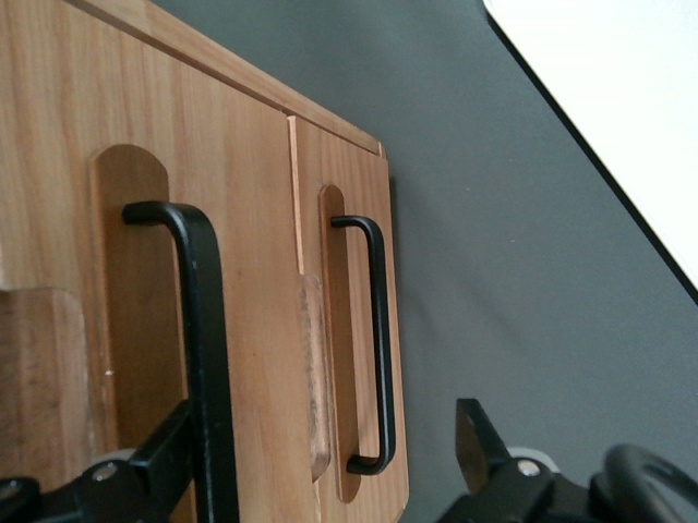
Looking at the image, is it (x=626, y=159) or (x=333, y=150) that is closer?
(x=333, y=150)

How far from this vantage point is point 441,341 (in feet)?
1.278

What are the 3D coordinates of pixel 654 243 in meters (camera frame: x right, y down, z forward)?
(0.226, -0.014, 0.312)

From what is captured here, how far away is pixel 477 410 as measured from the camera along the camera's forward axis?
127mm

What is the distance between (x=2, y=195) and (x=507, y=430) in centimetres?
38.1

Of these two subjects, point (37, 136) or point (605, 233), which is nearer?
point (37, 136)

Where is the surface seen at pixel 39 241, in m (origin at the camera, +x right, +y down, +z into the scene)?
(-0.088, -0.006, 0.116)

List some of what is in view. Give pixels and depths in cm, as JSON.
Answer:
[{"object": "drawer", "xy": [65, 218], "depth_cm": 12.3}]

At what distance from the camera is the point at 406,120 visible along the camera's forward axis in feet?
1.288

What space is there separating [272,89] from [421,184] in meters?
0.194

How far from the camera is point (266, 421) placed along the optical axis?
0.201 m

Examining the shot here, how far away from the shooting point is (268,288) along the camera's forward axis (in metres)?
0.212

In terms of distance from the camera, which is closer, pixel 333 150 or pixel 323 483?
pixel 323 483

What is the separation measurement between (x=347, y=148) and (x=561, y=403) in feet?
0.889

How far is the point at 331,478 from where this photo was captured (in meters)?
0.251

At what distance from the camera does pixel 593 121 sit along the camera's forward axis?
1.057 ft

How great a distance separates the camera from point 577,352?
0.340 m

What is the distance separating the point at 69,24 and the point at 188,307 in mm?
95
